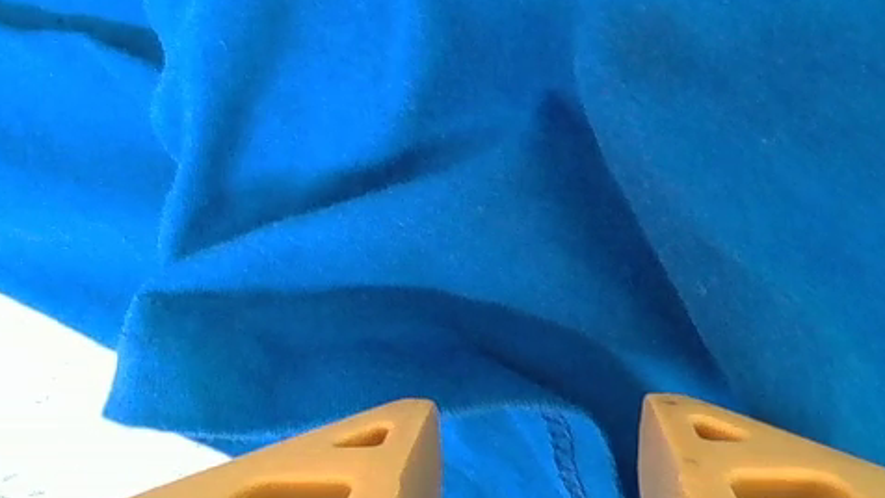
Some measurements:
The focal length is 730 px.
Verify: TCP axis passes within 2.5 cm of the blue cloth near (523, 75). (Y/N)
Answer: N
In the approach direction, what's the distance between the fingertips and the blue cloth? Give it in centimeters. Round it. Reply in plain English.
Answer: Roughly 3 cm.
